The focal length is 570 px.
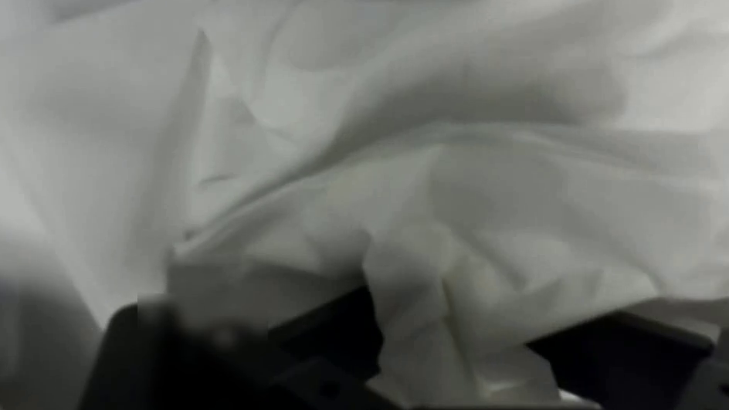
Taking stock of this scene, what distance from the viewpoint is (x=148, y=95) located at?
131mm

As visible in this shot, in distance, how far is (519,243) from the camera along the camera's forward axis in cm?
12.9

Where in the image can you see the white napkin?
[313,109]

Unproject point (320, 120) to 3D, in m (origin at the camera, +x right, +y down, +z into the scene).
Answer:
(-0.010, -0.020, 0.131)

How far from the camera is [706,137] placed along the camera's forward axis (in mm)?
133

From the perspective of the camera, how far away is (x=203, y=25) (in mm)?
128

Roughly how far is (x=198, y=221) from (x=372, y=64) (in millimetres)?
56

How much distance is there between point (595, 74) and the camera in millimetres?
132

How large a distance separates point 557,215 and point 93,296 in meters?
0.112

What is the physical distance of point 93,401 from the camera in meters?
0.087

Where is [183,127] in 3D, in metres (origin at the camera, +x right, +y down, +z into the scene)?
(-0.043, -0.019, 0.133)

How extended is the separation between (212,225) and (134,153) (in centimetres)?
2.5

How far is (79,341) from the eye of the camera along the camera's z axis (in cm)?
13.8

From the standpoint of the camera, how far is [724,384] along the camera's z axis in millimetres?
88

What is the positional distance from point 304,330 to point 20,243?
0.257ft
